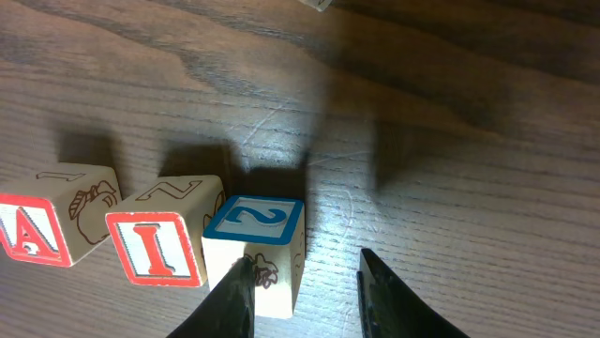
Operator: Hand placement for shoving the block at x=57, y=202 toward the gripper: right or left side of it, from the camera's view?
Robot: Left.
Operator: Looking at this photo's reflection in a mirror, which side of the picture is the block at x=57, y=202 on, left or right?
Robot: Right.
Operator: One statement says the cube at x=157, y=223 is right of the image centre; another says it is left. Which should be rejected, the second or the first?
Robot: The first.
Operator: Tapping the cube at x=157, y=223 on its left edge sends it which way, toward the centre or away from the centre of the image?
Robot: Toward the centre.
